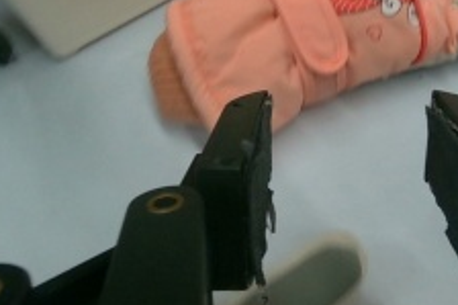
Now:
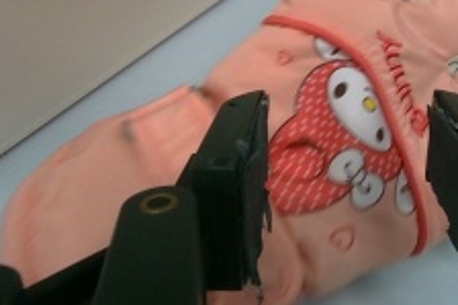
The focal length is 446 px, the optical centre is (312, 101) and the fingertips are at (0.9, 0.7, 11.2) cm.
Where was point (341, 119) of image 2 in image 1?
out of view
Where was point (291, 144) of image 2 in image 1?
out of view
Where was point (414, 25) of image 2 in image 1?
out of view
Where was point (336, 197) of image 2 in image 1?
[371, 5]
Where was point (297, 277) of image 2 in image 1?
[345, 54]
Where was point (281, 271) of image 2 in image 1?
[334, 49]
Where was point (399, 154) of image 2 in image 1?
out of view
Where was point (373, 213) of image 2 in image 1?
[394, 20]
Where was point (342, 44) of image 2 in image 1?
out of view
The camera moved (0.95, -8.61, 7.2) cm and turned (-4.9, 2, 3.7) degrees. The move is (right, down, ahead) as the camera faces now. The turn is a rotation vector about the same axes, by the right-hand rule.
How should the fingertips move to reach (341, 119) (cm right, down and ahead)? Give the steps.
Match in image 1: out of view, so can't triangulate
Estimated depth ≈ 12.6 cm
Right of the camera = (x - centre x) · depth / focal length = (341 - 312) · 12.6 / 446 = 0.8 cm
Down from the camera = (y - centre y) · depth / focal length = (119 - 101) · 12.6 / 446 = 0.5 cm
Offset = (right, down, depth) - fingertips = (0.8, 0.5, 12.6) - (0.9, 0.7, 11.2) = (-0.1, -0.2, 1.4) cm
Between the fingers? maybe
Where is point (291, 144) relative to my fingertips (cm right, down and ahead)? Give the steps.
Match in image 1: out of view, so can't triangulate
Estimated depth ≈ 12.4 cm
Right of the camera = (x - centre x) · depth / focal length = (291 - 312) · 12.4 / 446 = -0.6 cm
Down from the camera = (y - centre y) · depth / focal length = (144 - 101) · 12.4 / 446 = 1.2 cm
Offset = (right, down, depth) - fingertips = (-0.6, 1.2, 12.4) - (0.9, 0.7, 11.2) = (-1.5, 0.5, 1.2) cm
Between the fingers? maybe
